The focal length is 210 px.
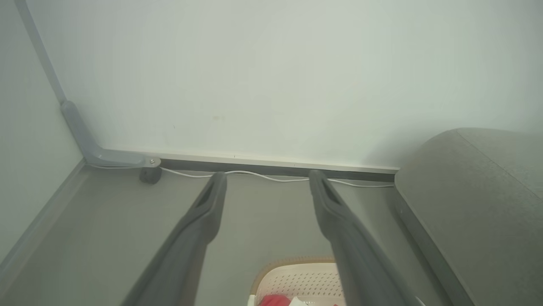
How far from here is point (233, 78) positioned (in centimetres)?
53.3

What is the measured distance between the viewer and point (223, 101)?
57.3 cm

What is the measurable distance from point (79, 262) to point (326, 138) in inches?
28.98

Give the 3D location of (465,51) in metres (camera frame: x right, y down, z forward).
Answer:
(0.509, -0.293, 0.518)

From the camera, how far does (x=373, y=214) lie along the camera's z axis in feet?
2.323

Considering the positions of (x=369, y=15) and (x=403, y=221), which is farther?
(x=403, y=221)

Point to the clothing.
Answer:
[273,301]

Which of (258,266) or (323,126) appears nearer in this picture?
(258,266)

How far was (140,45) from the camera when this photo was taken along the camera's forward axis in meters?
0.461

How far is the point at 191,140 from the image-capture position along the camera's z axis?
2.144 ft

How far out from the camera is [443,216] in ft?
1.616

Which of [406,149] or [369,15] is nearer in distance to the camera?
[369,15]

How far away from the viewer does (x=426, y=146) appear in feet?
1.898

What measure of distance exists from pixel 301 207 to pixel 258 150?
236 mm

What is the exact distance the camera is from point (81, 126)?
53.9cm

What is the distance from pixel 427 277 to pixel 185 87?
2.749 feet

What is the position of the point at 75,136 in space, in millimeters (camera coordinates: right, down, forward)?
(-537, -70, 538)

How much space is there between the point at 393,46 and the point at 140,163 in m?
0.776
